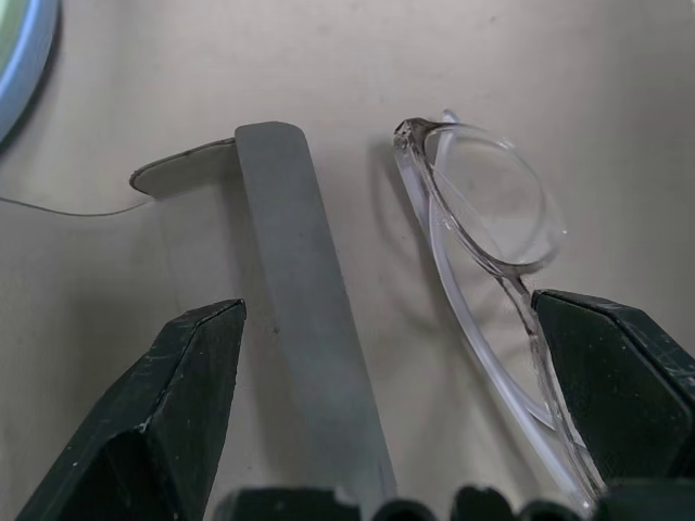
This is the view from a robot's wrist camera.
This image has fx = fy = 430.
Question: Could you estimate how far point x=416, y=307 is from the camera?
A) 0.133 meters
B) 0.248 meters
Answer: A) 0.133 meters

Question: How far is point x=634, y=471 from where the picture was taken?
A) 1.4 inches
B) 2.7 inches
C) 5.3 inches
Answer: B) 2.7 inches

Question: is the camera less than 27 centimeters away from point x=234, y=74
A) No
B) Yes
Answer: B) Yes

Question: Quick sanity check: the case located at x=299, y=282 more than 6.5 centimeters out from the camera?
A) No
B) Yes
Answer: B) Yes

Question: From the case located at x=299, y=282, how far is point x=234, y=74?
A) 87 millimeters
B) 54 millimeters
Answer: A) 87 millimeters

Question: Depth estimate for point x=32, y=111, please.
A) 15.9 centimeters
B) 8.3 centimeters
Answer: A) 15.9 centimeters

